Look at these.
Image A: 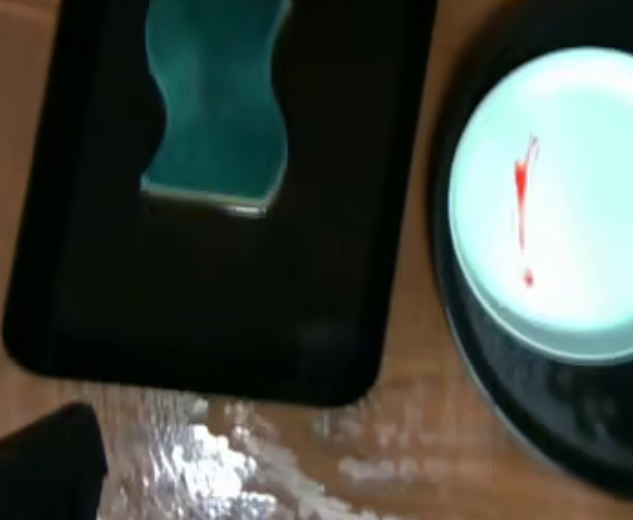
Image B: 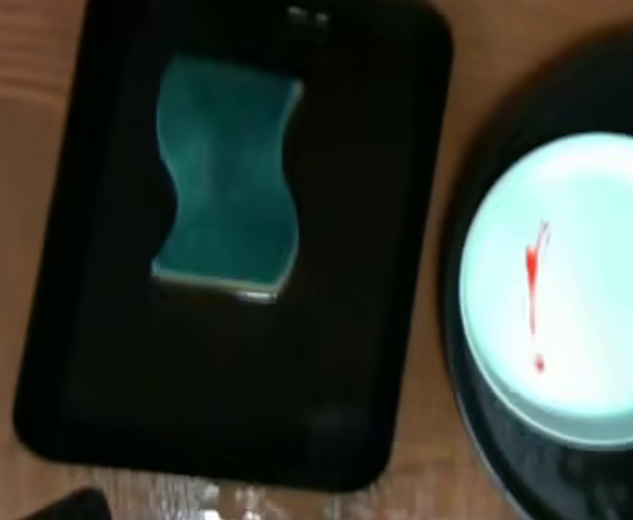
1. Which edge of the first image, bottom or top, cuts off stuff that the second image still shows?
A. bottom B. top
B
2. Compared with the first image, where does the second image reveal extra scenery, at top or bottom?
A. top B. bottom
A
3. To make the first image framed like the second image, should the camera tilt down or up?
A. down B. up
B
